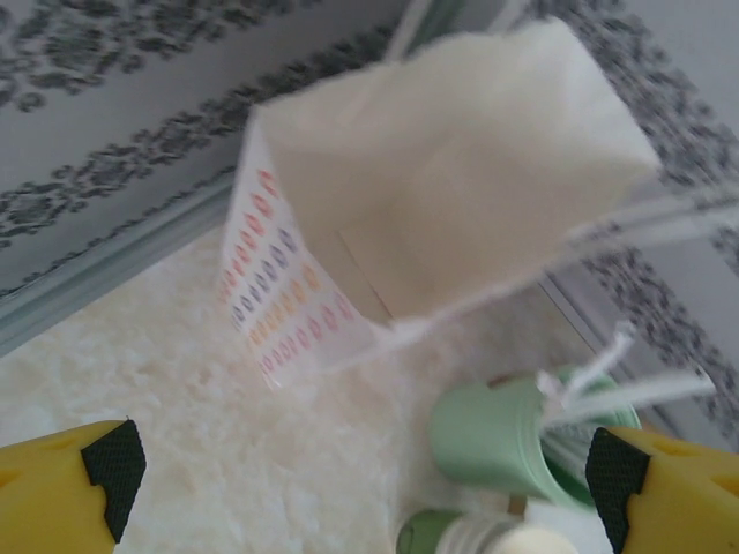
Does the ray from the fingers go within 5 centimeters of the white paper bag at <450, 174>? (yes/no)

No.

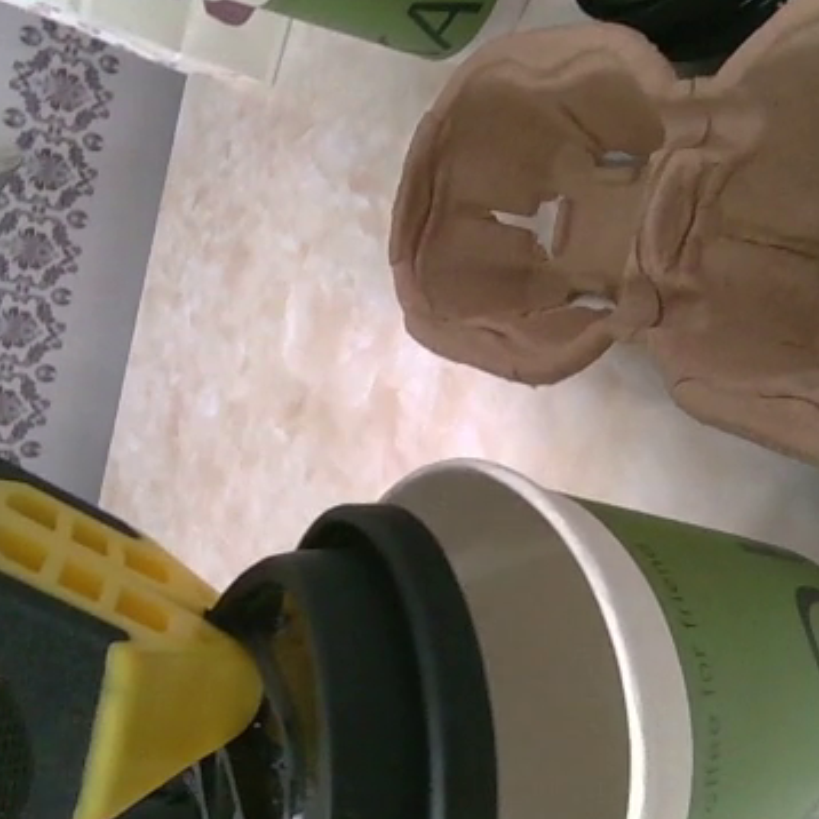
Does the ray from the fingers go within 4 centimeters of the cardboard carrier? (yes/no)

No.

